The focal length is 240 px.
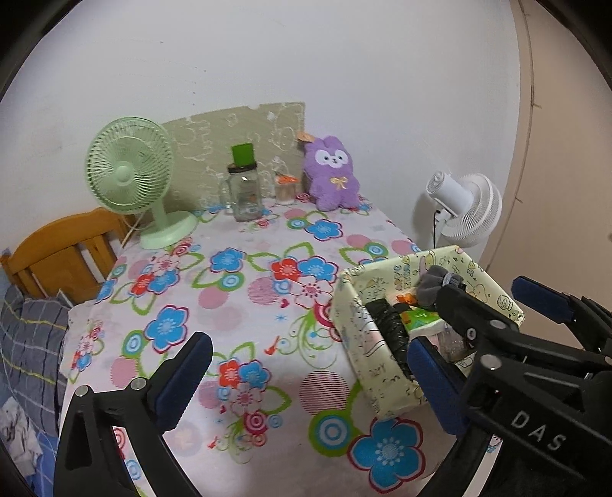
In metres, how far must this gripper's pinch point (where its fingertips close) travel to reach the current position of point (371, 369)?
0.110

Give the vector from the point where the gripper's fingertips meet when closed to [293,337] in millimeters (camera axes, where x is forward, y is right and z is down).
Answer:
(176, -20, 59)

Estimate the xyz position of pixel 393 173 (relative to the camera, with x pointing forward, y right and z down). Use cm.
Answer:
(73.6, 29.3, -32.5)

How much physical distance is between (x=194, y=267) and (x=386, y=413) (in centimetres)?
40.8

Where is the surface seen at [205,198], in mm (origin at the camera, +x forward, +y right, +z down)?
(629, -306, -204)

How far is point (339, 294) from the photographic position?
0.258 meters

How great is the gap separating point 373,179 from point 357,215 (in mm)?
245

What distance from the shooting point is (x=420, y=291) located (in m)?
0.258

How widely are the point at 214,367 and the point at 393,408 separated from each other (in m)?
0.217

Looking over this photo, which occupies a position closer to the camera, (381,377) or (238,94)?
(381,377)

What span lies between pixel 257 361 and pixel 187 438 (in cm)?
13.7

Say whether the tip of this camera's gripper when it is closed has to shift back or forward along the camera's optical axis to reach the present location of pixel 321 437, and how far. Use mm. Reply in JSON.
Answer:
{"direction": "forward", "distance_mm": 70}

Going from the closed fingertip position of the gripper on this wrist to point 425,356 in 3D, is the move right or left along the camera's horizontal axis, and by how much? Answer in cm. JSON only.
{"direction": "right", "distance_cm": 5.2}

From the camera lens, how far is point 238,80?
1.478 ft

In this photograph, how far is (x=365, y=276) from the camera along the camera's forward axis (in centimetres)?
26.3

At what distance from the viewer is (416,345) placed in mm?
99

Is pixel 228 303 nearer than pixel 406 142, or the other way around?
pixel 228 303

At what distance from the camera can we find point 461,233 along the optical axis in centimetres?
65.8

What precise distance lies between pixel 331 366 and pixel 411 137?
0.760m

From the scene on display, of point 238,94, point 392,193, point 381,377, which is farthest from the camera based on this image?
point 392,193

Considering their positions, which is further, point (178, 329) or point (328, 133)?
point (328, 133)

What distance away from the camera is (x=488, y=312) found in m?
0.078

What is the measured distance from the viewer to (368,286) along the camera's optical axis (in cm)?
27.4

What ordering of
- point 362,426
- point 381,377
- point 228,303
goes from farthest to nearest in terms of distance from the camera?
point 228,303 > point 362,426 > point 381,377

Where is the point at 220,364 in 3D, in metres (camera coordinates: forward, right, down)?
(0.270, -0.113, 0.125)

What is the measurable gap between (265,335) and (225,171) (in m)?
0.501

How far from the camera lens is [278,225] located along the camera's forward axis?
0.542m
